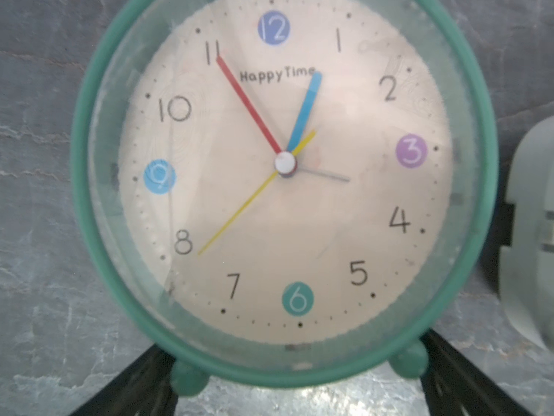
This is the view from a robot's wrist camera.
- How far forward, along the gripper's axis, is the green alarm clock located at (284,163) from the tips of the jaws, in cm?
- 1.6 cm.
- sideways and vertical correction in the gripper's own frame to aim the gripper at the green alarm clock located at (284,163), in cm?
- 0.6 cm to the left / 6.0 cm up.
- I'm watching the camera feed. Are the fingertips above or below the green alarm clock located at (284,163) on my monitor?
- Below.
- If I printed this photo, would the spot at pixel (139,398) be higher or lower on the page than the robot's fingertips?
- Lower.
